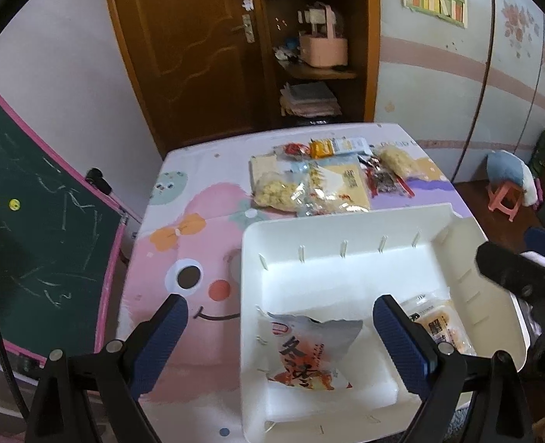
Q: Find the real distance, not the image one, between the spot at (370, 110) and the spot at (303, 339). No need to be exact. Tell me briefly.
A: Straight line: 1003 mm.
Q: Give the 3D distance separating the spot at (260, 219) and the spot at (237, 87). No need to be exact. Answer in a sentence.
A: That's roughly 1308 mm.
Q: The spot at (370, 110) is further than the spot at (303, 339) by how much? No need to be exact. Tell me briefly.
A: About 699 mm.
